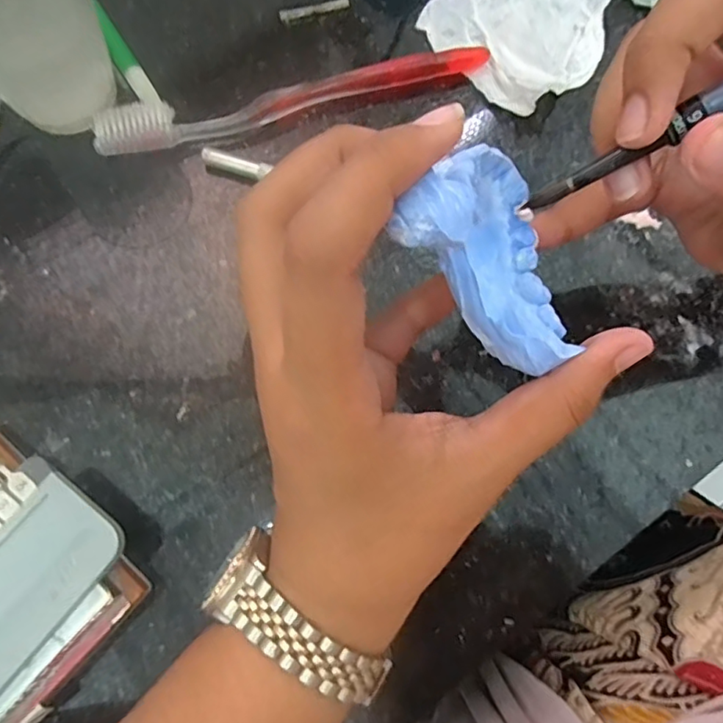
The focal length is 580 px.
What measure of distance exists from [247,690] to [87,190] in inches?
8.66

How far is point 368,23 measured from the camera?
292 mm

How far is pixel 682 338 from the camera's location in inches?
10.01

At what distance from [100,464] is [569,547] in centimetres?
19.2

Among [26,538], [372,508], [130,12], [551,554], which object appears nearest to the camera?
[372,508]

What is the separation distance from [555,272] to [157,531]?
0.667 ft

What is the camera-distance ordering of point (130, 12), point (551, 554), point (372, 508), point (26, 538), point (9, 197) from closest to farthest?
point (372, 508), point (26, 538), point (551, 554), point (9, 197), point (130, 12)

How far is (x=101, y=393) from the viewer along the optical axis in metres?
0.241

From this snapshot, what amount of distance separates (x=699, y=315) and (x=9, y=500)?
0.289 metres

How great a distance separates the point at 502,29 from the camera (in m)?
0.293

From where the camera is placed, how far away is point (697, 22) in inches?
5.25

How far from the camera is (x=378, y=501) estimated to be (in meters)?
0.149

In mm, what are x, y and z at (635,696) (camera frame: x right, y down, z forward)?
(92, 112, 193)

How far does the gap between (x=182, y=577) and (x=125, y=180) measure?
0.178 meters

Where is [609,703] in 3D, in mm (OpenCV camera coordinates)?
(84, 116, 195)

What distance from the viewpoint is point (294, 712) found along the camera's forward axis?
0.159m

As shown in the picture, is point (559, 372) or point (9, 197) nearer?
point (559, 372)

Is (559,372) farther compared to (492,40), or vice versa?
(492,40)

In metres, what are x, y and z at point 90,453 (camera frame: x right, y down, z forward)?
(-0.111, 0.038, 0.235)

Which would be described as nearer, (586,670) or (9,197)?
(586,670)

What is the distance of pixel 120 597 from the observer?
0.676 feet

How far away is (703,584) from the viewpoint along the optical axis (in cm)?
20.3

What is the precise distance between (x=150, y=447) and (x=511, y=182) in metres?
0.171
